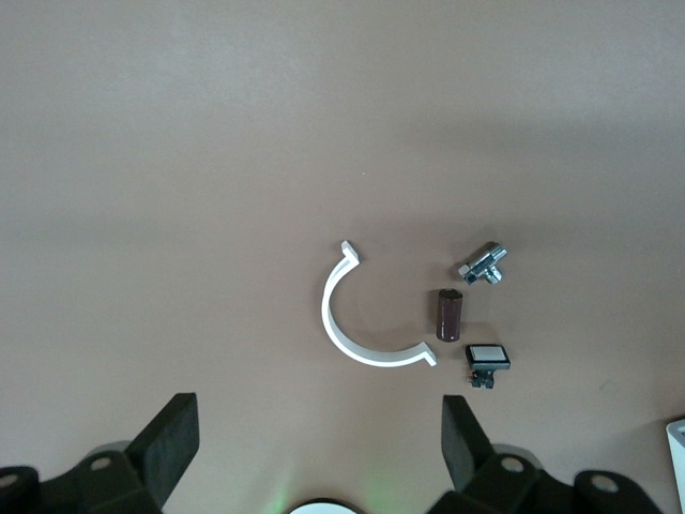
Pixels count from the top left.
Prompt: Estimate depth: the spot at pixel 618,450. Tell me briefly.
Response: The camera sees the spot at pixel 618,450 at a depth of 60.7 cm.

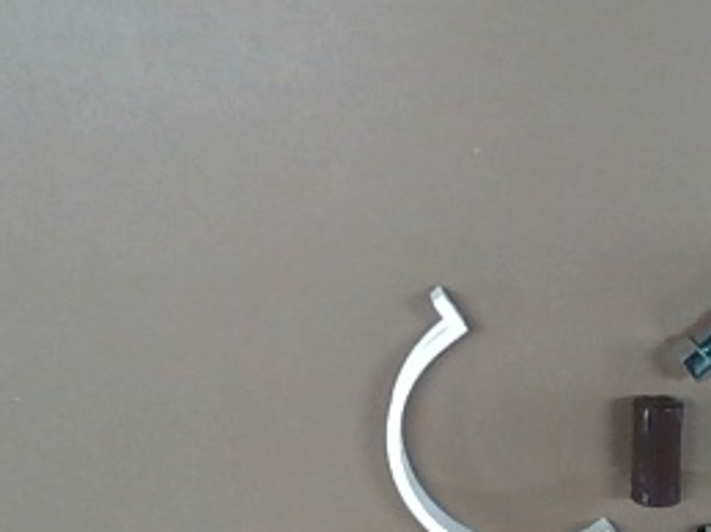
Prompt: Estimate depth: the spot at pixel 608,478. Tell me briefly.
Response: The camera sees the spot at pixel 608,478 at a depth of 63.3 cm.

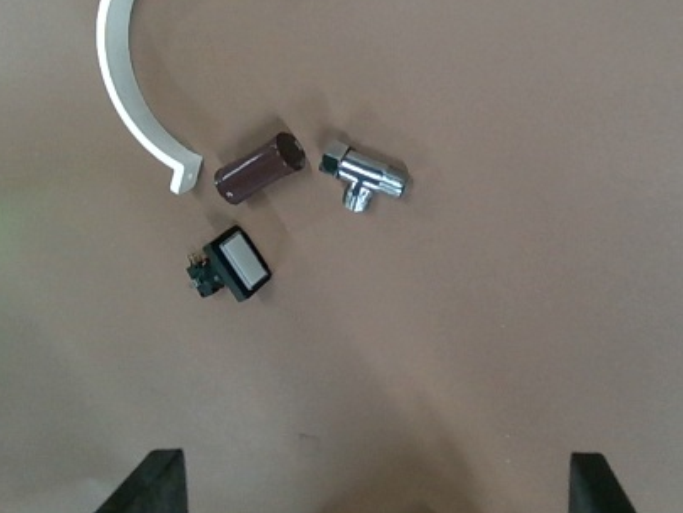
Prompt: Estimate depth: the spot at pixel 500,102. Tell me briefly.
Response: The camera sees the spot at pixel 500,102 at a depth of 40.2 cm.

